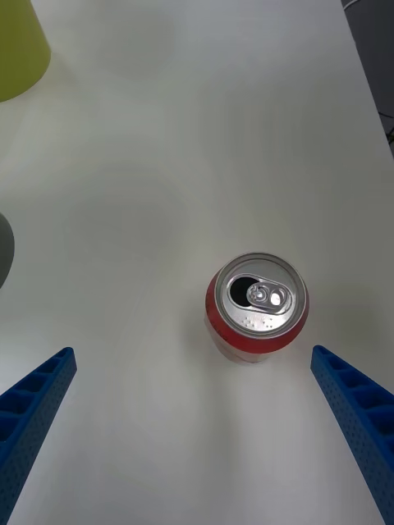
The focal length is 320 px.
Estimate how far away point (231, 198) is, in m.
0.36
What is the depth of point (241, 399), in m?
0.28
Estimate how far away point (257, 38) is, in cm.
45.3
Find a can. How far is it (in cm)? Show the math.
Location: (254, 307)
Endpoints: (230, 262), (281, 348)
Size in pixels = √((281 - 230)² + (348 - 262)²) = 100 px
Real size ≈ 6.1 cm
Depth = focal length · real size / size in pixels = 320 · 6.1 / 100 = 19.5 cm
